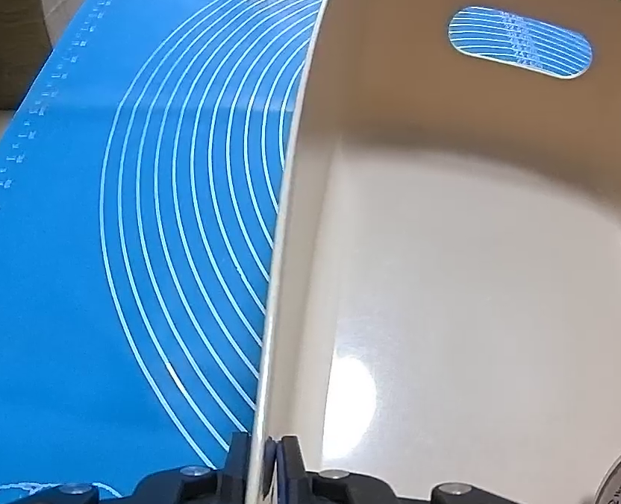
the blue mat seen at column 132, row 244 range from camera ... 26.4 cm
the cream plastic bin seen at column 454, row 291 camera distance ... 26.2 cm
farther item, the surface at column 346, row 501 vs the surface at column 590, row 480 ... the surface at column 590, row 480
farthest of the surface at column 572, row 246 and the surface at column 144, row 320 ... the surface at column 572, row 246
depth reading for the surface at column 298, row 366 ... 21.8 cm
